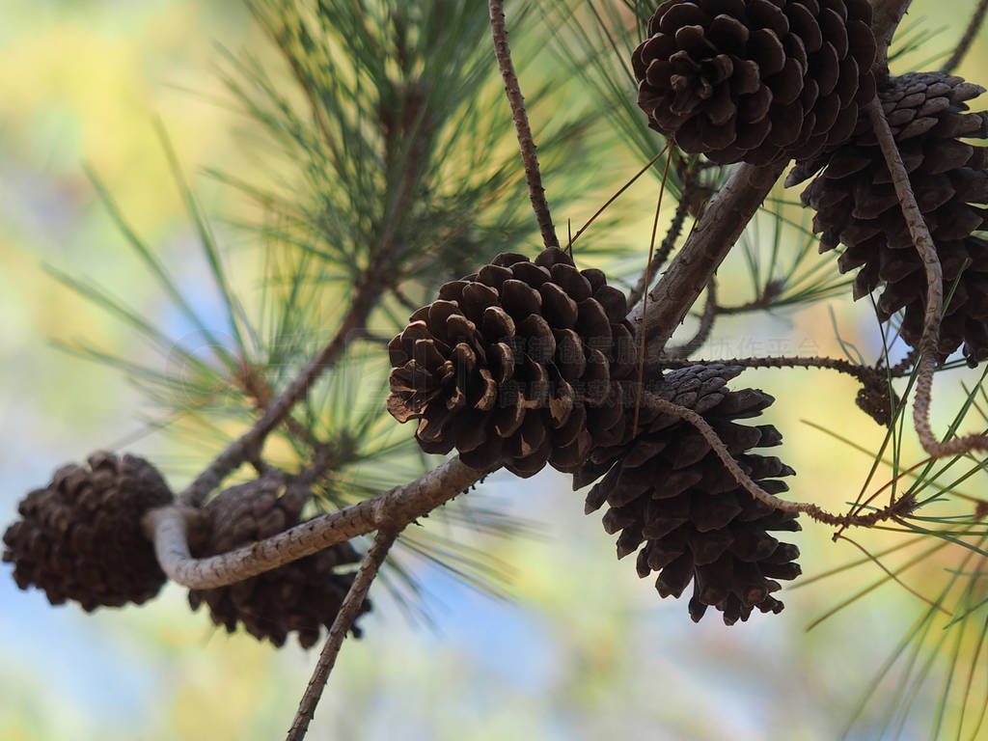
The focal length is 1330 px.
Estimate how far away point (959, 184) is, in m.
0.364
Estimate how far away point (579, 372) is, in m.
0.342
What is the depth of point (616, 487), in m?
0.364
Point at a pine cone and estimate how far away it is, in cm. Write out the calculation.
Location: (699, 498)
Edges: (666, 373), (733, 622)
Size in pixels = √((733 - 666)² + (622 - 373)²) = 258 px
Physical size ≈ 7.0 cm
Depth = focal length · physical size / size in pixels = 1330 · 7.0 / 258 = 36.1 cm
